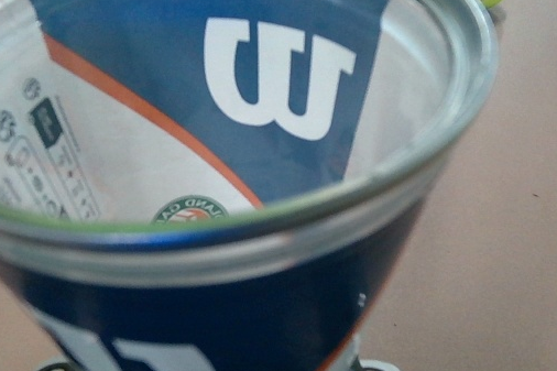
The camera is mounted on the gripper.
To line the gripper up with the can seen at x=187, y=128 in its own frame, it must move 0.085 meters up.
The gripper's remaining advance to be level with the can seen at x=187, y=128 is 0.012 meters.
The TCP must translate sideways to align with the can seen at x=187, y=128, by 0.016 meters to the left.
